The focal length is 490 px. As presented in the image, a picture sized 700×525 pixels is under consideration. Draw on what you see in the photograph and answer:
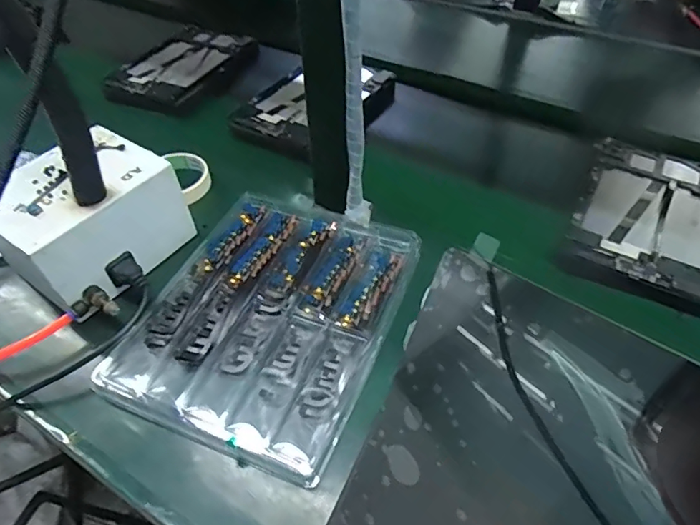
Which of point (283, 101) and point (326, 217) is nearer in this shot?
point (326, 217)

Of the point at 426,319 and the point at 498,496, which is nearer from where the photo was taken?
the point at 498,496

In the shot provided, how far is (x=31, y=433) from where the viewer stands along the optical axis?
0.673m

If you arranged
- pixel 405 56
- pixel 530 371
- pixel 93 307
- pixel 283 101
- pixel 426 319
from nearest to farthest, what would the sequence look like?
pixel 530 371 < pixel 426 319 < pixel 93 307 < pixel 283 101 < pixel 405 56

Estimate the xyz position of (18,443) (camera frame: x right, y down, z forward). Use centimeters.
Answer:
(-44.2, 24.1, 64.7)

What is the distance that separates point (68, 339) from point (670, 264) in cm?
62.3

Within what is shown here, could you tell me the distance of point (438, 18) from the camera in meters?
1.407

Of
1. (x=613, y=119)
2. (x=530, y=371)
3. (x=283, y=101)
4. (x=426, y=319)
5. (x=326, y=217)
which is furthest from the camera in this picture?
(x=613, y=119)

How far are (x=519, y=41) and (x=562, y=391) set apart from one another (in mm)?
979

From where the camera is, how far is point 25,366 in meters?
0.484

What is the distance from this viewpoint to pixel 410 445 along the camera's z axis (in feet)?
0.734

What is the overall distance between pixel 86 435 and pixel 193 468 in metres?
0.105

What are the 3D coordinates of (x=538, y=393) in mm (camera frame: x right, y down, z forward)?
(72, 50, 184)

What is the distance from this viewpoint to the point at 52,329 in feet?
1.490

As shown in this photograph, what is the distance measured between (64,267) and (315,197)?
0.277 meters

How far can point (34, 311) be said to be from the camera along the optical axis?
1.640 feet

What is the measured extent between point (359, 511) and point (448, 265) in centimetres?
13.1

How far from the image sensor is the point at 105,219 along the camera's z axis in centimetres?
46.1

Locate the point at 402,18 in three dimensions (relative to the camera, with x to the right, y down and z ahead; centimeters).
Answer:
(14.9, -69.1, 137.1)

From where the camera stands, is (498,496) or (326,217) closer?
(498,496)

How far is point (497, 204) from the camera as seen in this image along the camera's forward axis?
1.124 m

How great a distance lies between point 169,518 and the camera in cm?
37.0

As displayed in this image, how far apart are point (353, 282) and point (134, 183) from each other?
241mm
